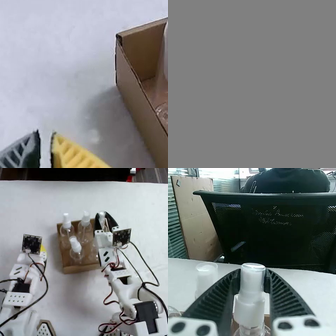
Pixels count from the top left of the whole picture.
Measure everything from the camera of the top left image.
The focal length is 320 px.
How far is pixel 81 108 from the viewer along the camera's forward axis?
0.769ft

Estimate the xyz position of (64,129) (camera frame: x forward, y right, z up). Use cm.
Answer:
(22.4, -1.4, -3.2)

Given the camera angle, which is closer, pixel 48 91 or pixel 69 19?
pixel 48 91

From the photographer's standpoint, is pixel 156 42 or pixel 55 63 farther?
pixel 55 63

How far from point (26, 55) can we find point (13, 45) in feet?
0.062

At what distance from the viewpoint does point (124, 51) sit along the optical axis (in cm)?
21.5

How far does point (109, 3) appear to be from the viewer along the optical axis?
309 millimetres

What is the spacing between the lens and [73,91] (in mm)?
245

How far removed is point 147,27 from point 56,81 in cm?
8.4

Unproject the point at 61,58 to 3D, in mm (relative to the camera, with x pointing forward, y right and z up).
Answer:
(268, -19, 22)

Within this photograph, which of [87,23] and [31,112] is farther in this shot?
[87,23]

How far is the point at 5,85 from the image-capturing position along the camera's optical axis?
0.830 ft

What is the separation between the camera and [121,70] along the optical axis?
0.219m

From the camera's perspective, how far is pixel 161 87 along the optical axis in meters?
0.238

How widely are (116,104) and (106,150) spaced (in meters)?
0.038

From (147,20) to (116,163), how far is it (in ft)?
0.464

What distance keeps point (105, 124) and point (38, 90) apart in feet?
0.197

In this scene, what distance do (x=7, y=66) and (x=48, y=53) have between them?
3.6cm

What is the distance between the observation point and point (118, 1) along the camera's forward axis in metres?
0.311

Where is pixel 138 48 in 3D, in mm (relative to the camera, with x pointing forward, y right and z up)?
(218, 37, 24)

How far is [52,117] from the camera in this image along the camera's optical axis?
231 millimetres
